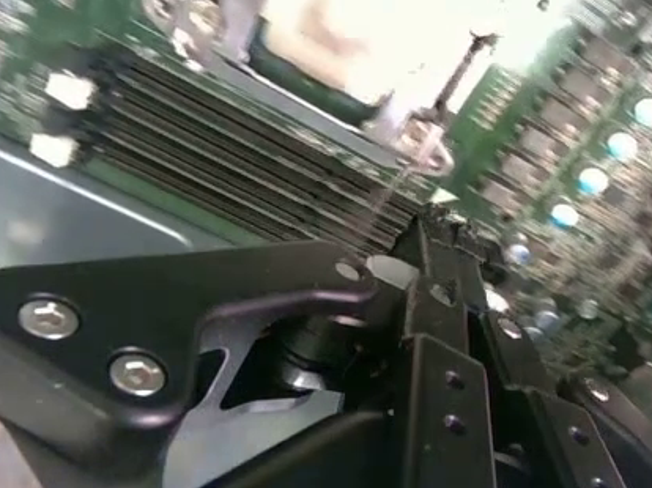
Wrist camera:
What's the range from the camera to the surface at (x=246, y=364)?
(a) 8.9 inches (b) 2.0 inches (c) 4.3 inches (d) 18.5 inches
(c) 4.3 inches
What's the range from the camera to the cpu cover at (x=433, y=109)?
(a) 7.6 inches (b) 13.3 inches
(a) 7.6 inches
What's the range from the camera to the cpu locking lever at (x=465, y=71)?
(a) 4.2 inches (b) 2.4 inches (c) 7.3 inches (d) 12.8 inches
(c) 7.3 inches
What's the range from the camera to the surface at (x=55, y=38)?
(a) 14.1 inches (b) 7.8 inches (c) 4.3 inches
(b) 7.8 inches
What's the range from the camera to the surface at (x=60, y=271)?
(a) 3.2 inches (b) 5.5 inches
(a) 3.2 inches
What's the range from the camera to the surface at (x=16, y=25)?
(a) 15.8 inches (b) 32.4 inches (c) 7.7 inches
(c) 7.7 inches
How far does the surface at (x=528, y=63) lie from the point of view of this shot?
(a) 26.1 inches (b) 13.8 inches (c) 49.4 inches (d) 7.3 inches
(d) 7.3 inches
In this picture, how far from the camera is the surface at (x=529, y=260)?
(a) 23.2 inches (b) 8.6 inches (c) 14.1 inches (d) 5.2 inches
(b) 8.6 inches
